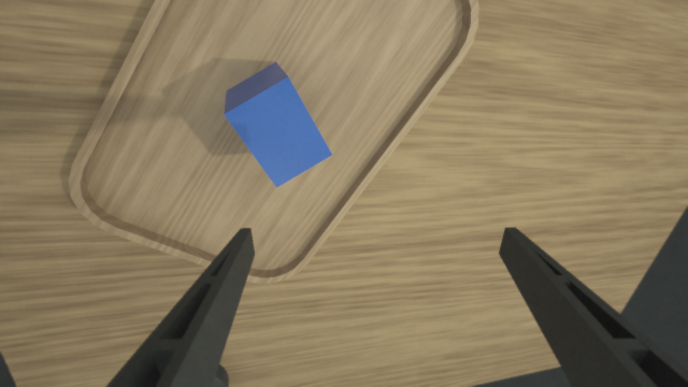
A straight line from point (681, 91) to the tray located at (197, 162) would be 49 centimetres long.
The block located at (275, 125) has a depth from the camera of 20 centimetres.
Point (668, 260) and the tray located at (197, 162) differ in depth, and the closer of them is the tray located at (197, 162).
The camera depth at point (159, 110) is 24 centimetres.
Point (132, 25) is at a depth of 21 centimetres.
In the real scene, point (44, 328) and the block located at (275, 125) are separated by 28 centimetres, point to point.
Point (681, 91) appears at a camera distance of 37 centimetres.
